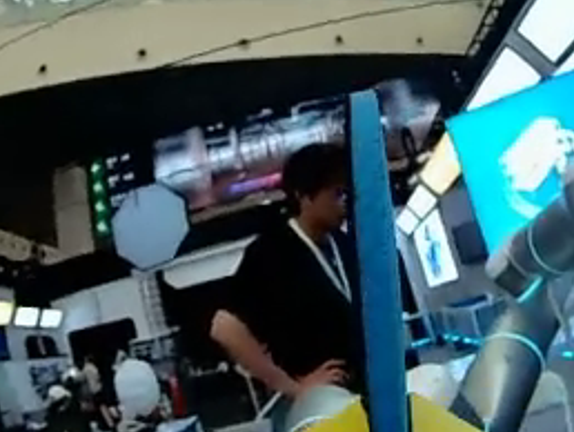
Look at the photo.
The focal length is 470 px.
(1) If you stretched a string from the spot at pixel (152, 203) straight to the spot at pixel (454, 85), how long would it be?
A: 213 cm
B: 439 cm
C: 104 cm
Solution: B
(2) Camera distance of the spot at pixel (54, 237)?
A: 103 cm
B: 346 cm
C: 189 cm
D: 635 cm
Solution: D
(3) Which one is farther, camera-wise: the spot at pixel (454, 85) or the spot at pixel (152, 203)?
A: the spot at pixel (454, 85)
B: the spot at pixel (152, 203)
Solution: A
